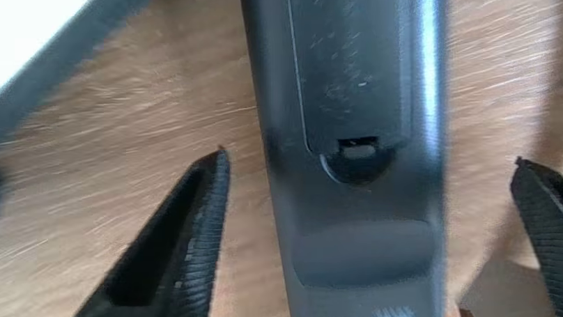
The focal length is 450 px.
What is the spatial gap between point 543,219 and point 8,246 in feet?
0.507

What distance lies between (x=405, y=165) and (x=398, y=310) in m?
0.037

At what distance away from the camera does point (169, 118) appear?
130mm

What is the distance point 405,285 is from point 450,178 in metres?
0.042

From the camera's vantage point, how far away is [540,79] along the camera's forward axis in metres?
0.118

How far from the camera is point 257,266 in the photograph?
0.147 m

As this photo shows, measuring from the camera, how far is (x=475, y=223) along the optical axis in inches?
5.38

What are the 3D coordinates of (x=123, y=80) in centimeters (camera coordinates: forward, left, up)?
(12.6, 4.2, 2.1)

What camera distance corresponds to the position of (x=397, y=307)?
0.106 meters

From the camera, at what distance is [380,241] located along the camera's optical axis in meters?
0.102

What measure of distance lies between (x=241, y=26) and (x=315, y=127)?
41 millimetres

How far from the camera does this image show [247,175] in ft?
0.448

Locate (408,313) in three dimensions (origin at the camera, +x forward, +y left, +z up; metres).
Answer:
(0.106, -0.031, -0.038)

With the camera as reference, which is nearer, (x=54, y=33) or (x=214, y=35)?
(x=54, y=33)

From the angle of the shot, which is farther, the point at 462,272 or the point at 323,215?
the point at 462,272

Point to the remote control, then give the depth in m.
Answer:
(361, 100), 0.093 m

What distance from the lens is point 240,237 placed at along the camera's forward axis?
0.144 meters
